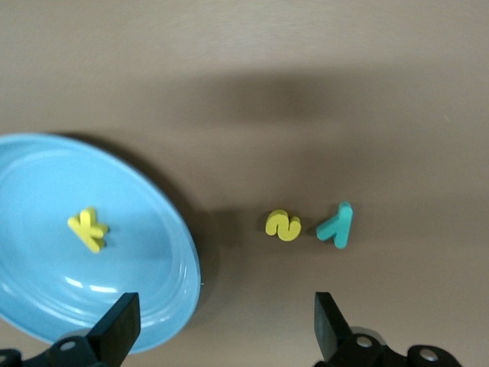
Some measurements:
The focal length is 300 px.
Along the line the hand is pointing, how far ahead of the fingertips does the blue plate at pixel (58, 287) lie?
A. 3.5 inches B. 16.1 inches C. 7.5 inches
A
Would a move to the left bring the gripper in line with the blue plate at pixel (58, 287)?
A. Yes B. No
A
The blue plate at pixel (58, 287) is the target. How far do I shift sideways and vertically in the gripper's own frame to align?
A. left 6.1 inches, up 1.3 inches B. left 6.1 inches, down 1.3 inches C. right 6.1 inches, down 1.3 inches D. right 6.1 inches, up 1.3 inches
B
